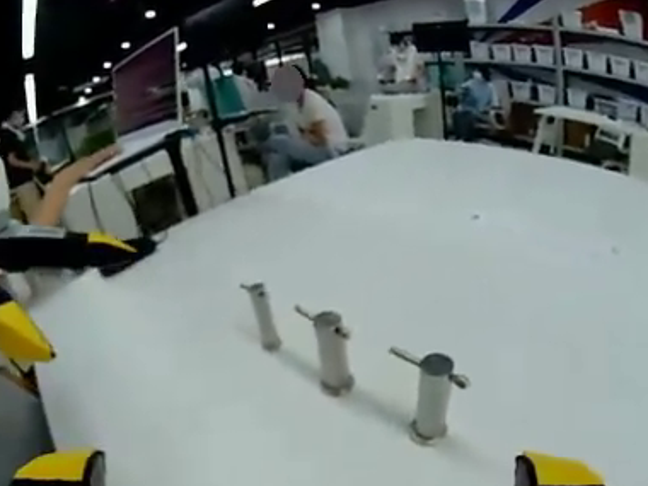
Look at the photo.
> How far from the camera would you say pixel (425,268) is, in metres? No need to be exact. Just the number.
0.4
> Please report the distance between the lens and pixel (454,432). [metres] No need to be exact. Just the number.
0.2
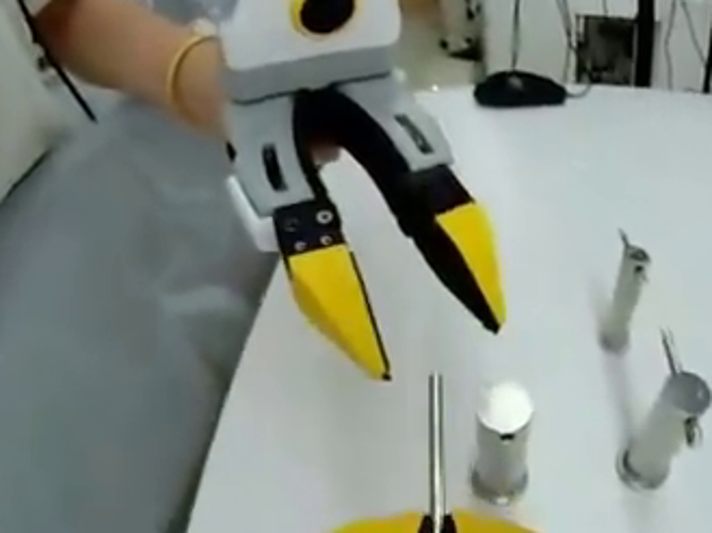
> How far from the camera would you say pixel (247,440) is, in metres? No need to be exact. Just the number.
0.2
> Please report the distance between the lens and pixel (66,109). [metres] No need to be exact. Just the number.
0.3
